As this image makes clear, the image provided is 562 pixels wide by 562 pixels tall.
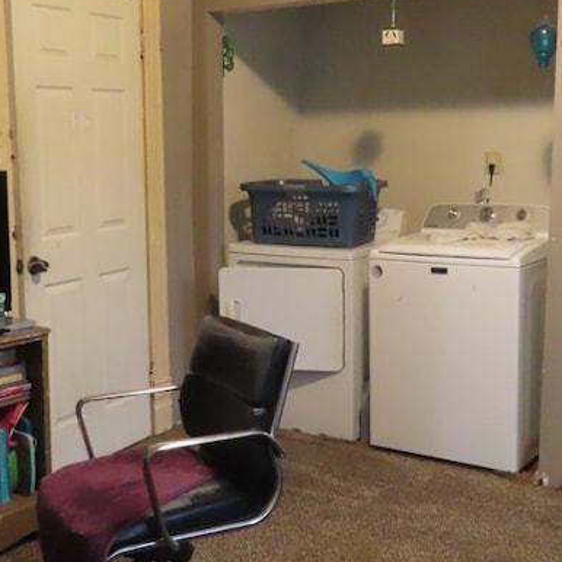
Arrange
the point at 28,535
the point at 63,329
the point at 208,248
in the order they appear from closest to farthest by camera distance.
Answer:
1. the point at 28,535
2. the point at 63,329
3. the point at 208,248

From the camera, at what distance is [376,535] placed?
2796mm

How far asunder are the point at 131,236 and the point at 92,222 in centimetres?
25

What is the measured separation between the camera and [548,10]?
3.77m

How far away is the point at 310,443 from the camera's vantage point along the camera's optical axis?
3626 millimetres

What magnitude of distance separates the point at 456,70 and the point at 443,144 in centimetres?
36

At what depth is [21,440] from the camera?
2697mm

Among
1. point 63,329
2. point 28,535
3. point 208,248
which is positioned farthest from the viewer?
point 208,248

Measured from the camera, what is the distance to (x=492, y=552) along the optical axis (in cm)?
268

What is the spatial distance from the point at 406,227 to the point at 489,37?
998mm

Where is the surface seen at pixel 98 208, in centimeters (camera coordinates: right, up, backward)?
(-73, 29, -328)

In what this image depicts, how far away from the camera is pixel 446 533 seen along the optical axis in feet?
9.22

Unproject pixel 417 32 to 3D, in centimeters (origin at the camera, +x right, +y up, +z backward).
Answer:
(67, 122, -410)

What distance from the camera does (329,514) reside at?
2.94 meters

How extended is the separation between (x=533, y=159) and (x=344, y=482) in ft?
5.79

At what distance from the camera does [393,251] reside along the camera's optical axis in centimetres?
339

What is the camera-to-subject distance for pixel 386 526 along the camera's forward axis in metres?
2.86

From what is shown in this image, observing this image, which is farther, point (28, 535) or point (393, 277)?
point (393, 277)

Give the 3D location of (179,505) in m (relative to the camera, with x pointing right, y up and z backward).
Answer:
(-0.24, -0.53, -1.98)

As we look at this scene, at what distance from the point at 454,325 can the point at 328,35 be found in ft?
6.09

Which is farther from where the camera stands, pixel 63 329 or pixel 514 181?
pixel 514 181

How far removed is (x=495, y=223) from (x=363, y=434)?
44.7 inches

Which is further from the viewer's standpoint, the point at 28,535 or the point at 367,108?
the point at 367,108
